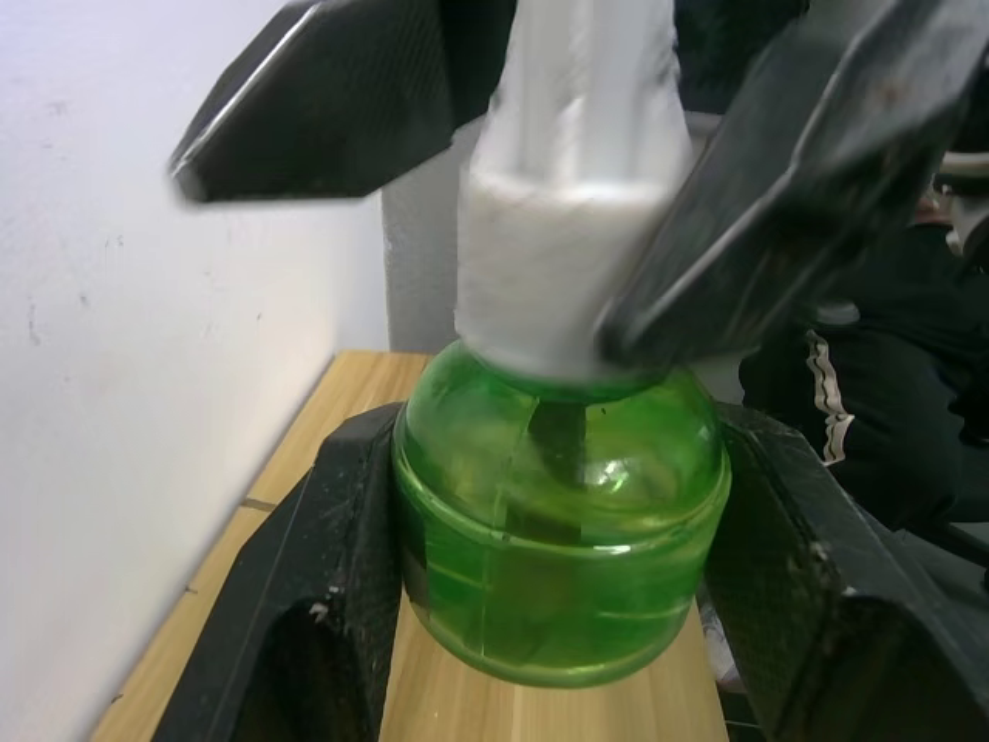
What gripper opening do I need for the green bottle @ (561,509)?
Best guess: 3.6 centimeters.
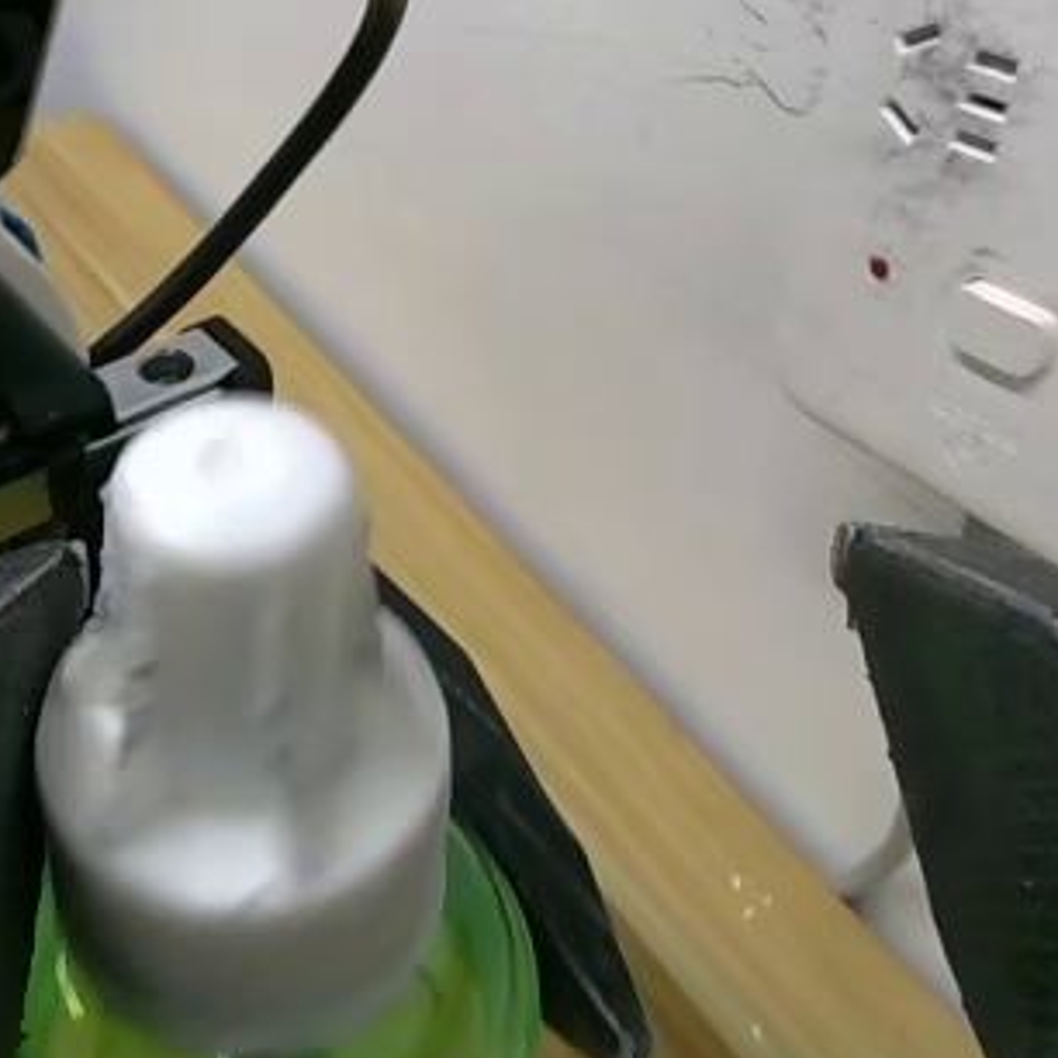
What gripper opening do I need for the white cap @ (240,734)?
Best guess: 2.7 centimeters.
